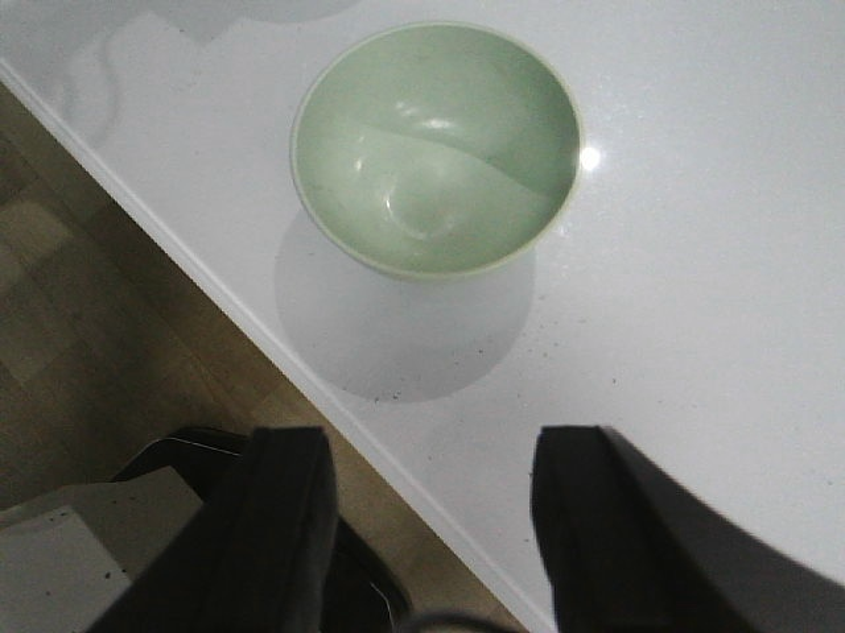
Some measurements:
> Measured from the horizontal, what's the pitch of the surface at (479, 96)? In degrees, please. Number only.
68
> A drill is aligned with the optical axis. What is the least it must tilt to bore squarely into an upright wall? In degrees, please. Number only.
73
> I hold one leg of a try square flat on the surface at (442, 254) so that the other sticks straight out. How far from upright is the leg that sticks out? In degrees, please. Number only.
37
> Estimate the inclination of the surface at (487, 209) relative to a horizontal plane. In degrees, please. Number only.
34
